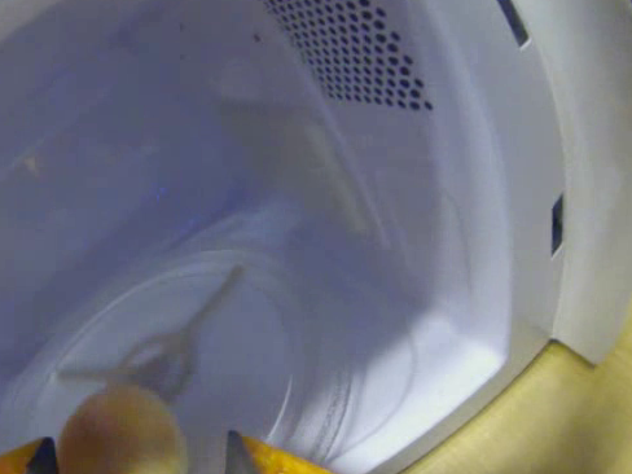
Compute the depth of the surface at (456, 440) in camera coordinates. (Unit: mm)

Around 178 millimetres

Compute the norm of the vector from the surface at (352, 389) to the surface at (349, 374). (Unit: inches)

Around 0.3 inches

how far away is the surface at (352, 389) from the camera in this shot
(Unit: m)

Around 0.174 metres

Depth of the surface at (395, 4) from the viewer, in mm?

Around 90 millimetres

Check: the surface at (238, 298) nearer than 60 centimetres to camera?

Yes

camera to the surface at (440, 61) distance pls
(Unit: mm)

Around 98 millimetres

